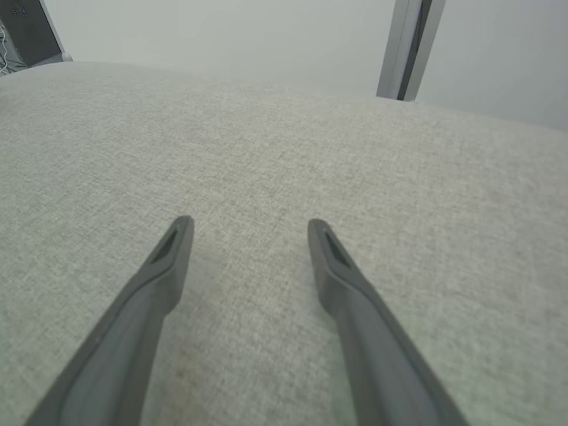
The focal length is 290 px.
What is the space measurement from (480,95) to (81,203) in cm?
55.5

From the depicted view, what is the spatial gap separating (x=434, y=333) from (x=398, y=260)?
29 mm

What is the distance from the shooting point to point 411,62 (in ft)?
1.59

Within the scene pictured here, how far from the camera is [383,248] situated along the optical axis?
0.12 meters

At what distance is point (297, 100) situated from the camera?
232mm

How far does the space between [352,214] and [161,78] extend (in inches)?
10.14

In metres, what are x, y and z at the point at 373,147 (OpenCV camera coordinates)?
(0.052, -0.039, 0.177)

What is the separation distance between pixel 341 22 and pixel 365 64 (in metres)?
0.08

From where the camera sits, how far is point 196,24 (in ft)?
1.94

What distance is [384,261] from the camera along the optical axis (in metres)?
0.11

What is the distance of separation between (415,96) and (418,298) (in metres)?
0.51

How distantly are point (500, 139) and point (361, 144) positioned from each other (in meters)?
0.09

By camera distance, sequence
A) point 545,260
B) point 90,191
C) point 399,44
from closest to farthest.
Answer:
point 545,260
point 90,191
point 399,44

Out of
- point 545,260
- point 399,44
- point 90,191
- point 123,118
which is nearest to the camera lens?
point 545,260

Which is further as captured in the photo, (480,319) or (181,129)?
(181,129)

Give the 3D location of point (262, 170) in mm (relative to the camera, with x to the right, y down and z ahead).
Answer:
(-11, -23, 156)

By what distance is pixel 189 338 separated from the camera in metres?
0.09

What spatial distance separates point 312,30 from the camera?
0.50 meters

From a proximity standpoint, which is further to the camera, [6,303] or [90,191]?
[90,191]

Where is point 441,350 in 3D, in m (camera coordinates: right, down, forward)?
(0.047, 0.041, 0.090)

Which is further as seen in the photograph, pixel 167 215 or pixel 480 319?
pixel 167 215

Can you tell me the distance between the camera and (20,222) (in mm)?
125

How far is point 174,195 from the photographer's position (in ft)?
0.46
